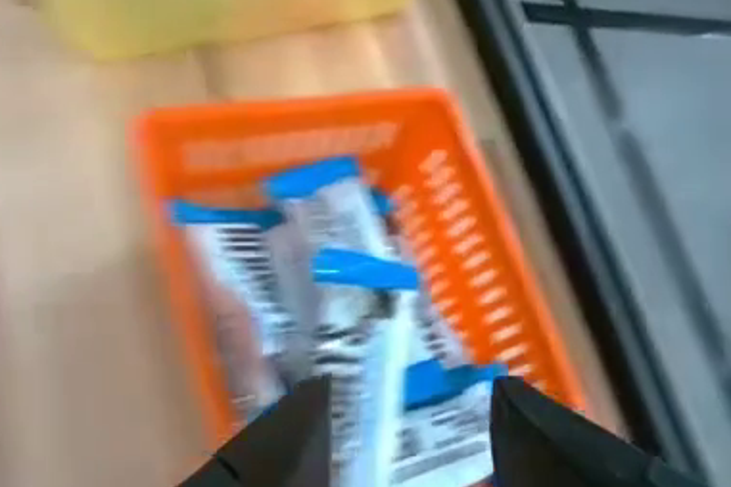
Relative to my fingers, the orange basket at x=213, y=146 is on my left.
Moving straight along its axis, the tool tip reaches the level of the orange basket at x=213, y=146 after 10.7 cm.
